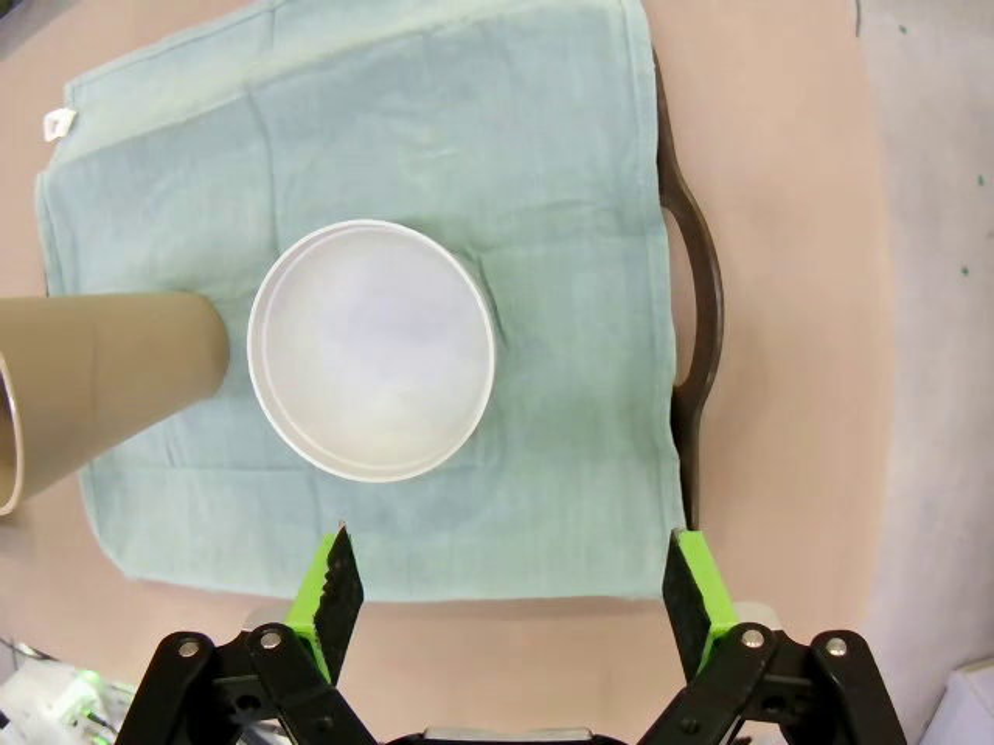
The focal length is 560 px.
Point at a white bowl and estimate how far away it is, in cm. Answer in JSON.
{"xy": [375, 349], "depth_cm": 27.8}
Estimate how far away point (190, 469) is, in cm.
31.8
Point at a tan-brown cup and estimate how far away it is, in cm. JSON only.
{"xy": [101, 390], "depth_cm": 19.2}
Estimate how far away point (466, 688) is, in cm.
33.6
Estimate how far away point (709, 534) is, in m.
0.291
